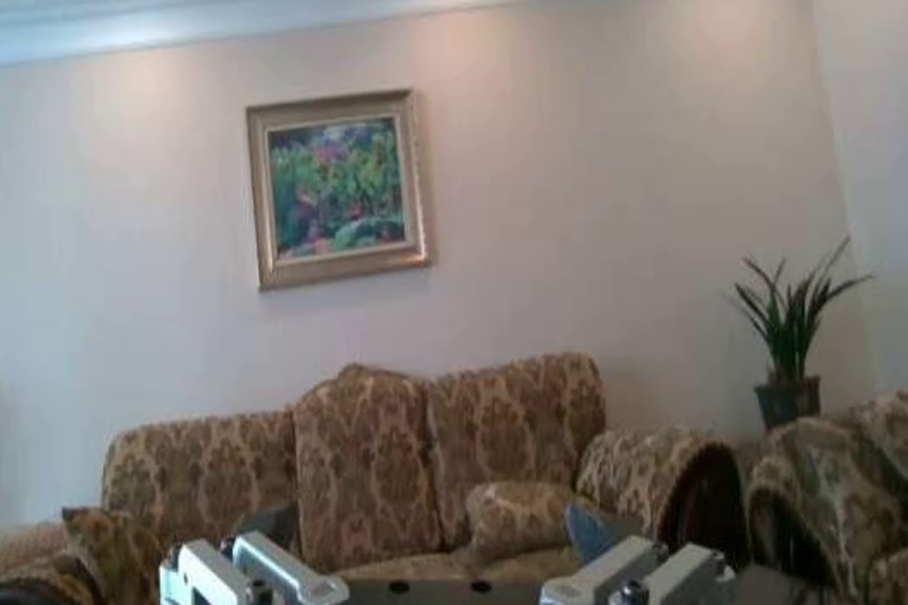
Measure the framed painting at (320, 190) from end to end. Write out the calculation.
True size ~ 76.9 cm
Edge pixels: (253, 198), (419, 179)
Size in pixels = sqrt((419 - 253)**2 + (198 - 179)**2) = 167 px
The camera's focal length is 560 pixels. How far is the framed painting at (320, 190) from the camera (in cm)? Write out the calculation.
Depth = focal length * true size / size in pixels = 560 * 76.9 / 167 = 257.9 cm
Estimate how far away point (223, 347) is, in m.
2.487
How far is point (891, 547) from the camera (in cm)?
126.9
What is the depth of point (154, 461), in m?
2.158
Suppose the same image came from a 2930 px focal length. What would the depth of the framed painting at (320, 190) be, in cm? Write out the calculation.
Depth = focal length * true size / size in pixels = 2930 * 76.9 / 167 = 1349.2 cm
